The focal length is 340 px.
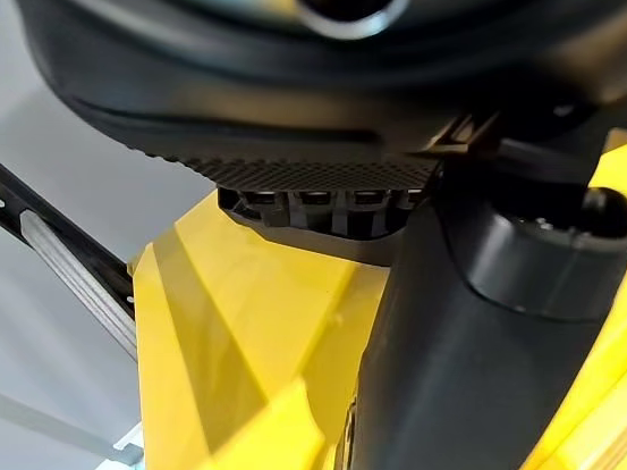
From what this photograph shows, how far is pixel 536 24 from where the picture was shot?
0.041 meters

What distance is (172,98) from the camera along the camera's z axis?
55 millimetres

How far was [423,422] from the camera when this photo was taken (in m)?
0.061

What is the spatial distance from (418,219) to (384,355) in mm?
27

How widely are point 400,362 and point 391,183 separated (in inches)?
1.53

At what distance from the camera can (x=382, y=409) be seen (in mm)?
66

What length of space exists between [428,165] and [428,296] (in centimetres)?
2.5

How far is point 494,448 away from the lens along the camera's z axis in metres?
0.060

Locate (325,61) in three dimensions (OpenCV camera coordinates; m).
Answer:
(0.002, -0.023, 0.047)

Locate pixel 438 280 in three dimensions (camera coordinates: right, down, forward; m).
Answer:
(0.020, 0.007, 0.054)

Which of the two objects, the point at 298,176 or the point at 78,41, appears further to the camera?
the point at 298,176

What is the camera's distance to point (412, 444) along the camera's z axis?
0.209 feet

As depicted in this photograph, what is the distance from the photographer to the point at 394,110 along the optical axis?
0.050 meters

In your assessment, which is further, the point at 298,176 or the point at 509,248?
the point at 298,176

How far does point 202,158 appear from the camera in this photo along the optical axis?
0.072m

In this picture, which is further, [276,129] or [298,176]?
[298,176]

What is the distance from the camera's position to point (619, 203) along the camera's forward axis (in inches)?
1.85

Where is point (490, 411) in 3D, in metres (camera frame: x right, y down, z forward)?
(0.031, 0.031, 0.057)

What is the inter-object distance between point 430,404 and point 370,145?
4.7cm

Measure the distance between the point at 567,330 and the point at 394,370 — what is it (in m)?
0.029
